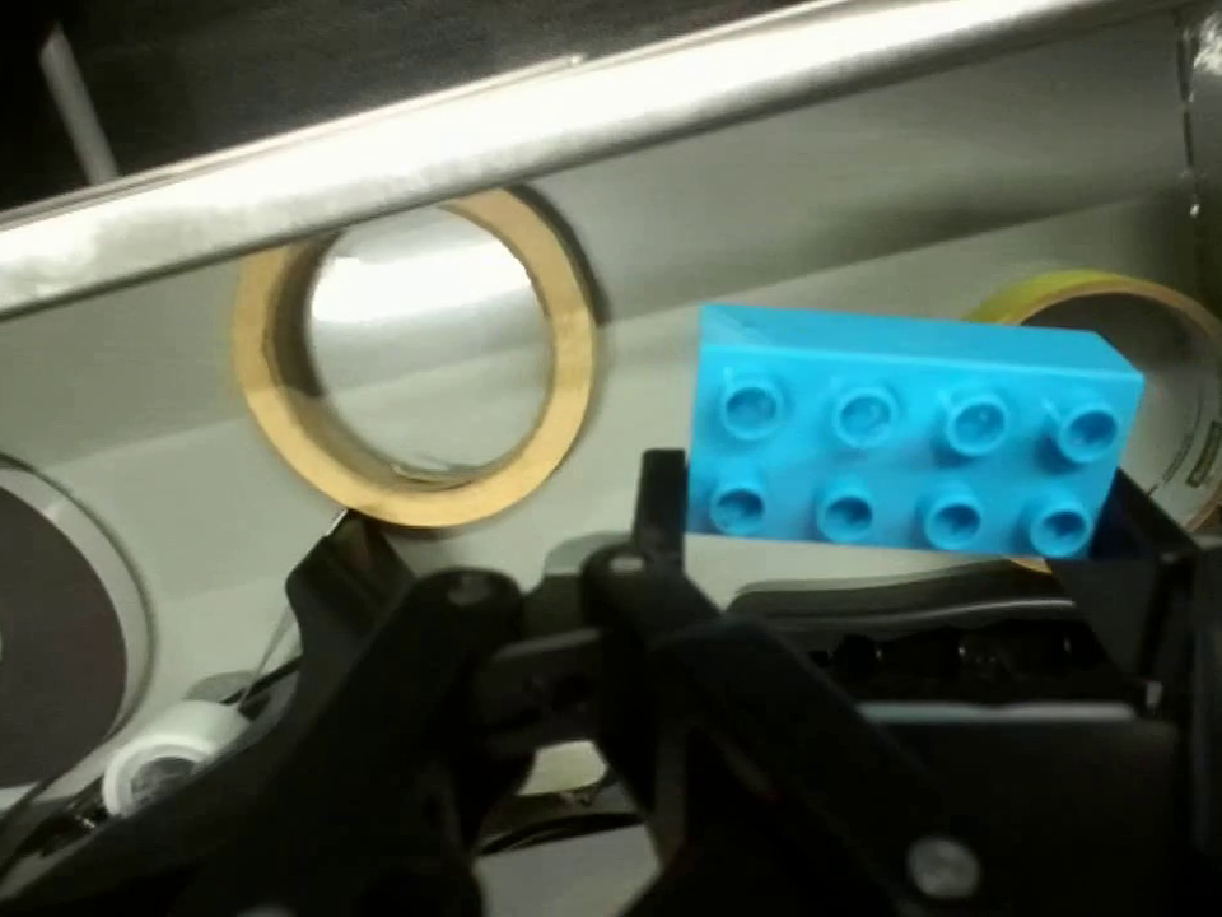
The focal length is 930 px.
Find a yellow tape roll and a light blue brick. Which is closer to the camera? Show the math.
Yellow tape roll: at (1216, 394), depth ≈ 25.6 cm
Light blue brick: at (910, 440), depth ≈ 14.6 cm
Compare the depths: 14.6 < 25.6
Closer to the camera: light blue brick
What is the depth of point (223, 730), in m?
0.296
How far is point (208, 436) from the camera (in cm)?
30.4
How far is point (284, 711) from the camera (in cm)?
27.3
